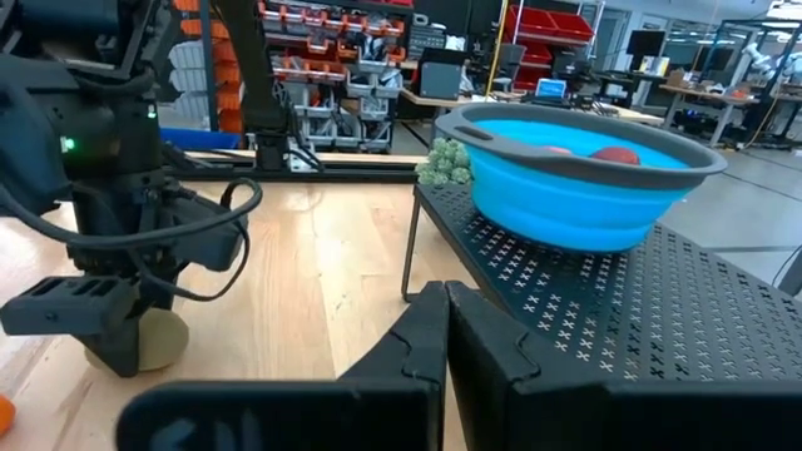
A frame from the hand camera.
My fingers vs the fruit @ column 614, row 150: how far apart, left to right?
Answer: right 17.0 centimeters
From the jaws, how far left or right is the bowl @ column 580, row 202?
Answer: right 10.3 centimeters
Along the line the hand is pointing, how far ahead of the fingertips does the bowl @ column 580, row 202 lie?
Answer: 15.1 centimeters
